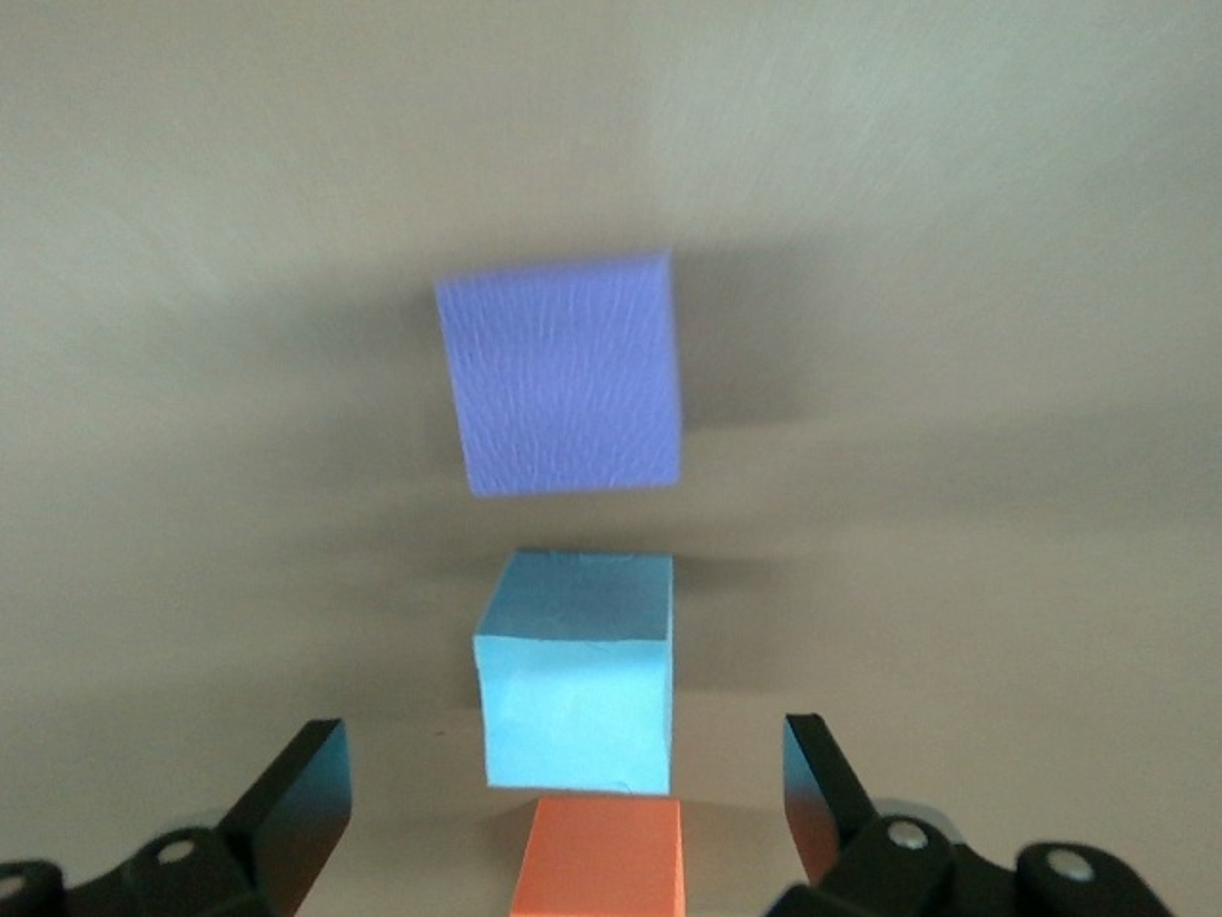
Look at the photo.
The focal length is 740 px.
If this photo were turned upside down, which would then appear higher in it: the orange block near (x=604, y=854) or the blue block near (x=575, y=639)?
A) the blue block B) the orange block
B
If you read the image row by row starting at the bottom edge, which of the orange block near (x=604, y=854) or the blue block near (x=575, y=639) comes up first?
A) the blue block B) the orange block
B
